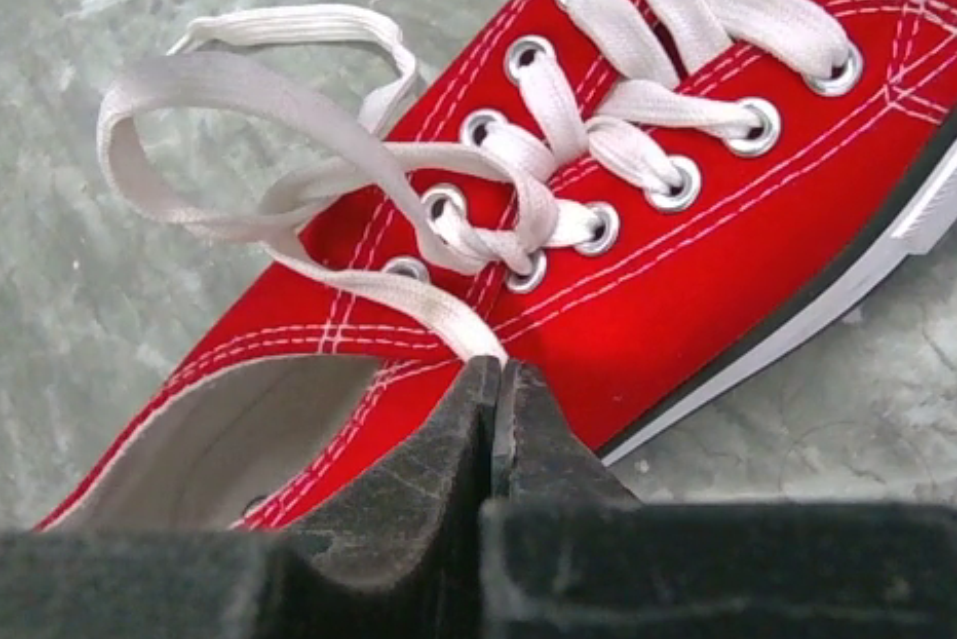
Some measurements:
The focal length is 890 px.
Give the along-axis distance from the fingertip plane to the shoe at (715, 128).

3cm

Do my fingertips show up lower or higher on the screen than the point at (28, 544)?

higher

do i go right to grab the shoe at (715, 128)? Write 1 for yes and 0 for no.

1

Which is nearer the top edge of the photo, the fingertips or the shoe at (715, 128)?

the shoe at (715, 128)

